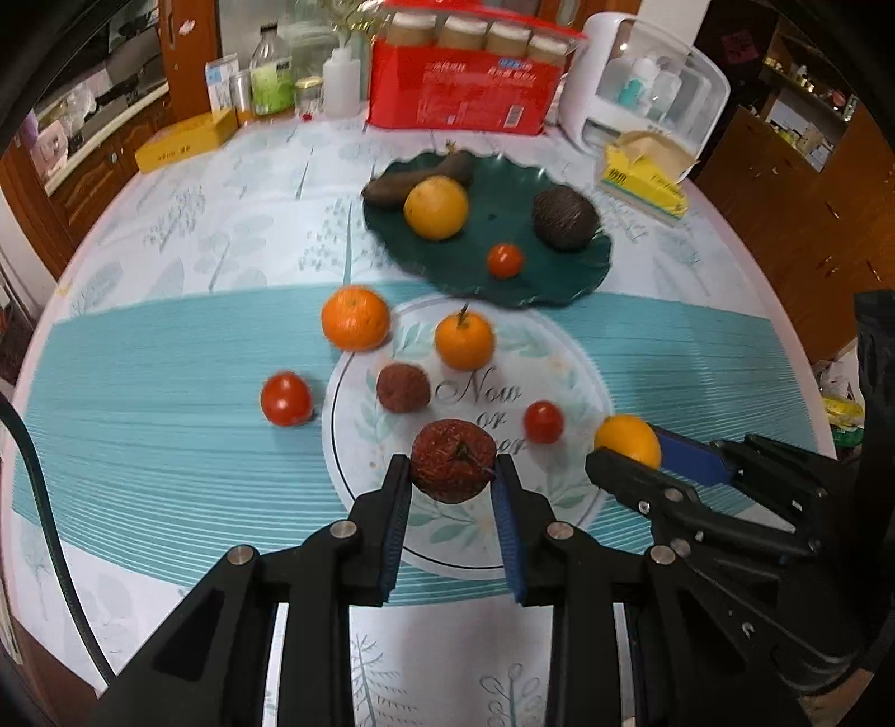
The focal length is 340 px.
Input: If you stood in front of the camera looking at it, would the yellow tissue pack be on your right?
Output: no
Input: Which direction, right or left, should a viewer glance to move from the wrinkled dark-red fruit at (x=453, y=460) over to the yellow tissue pack in this picture?
Output: right
